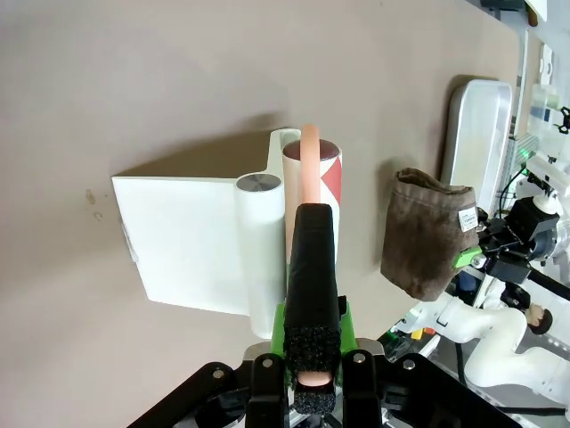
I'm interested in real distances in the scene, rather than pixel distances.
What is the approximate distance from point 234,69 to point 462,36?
380 mm

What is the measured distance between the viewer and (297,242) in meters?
0.141

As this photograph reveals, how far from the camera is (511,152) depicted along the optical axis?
1401mm

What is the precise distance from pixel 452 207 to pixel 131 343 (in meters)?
0.339

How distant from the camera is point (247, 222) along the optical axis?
0.532 ft

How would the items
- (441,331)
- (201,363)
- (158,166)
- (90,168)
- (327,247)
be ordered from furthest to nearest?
(441,331) > (201,363) > (158,166) > (90,168) > (327,247)

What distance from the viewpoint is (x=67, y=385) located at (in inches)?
8.27

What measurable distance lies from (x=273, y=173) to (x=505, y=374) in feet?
2.635

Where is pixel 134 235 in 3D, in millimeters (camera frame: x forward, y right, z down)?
(203, -101, 11)

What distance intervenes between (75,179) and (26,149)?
1.50 inches

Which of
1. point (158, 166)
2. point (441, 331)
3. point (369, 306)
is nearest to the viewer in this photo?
point (158, 166)

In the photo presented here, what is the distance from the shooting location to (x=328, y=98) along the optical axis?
27.0cm

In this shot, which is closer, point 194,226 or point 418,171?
point 194,226

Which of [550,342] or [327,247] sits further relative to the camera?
[550,342]

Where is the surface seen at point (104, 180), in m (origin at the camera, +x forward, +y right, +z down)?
(0.182, -0.114, -0.024)

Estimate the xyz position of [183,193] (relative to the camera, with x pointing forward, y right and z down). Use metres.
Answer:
(0.180, -0.058, -0.014)

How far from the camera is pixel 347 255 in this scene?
0.386m

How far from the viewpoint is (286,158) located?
193 mm

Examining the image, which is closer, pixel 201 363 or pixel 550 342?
pixel 201 363

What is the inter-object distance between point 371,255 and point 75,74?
1.285 feet

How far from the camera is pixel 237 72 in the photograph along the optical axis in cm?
21.0

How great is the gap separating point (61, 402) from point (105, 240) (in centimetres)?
17.5

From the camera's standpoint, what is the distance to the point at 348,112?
0.293m
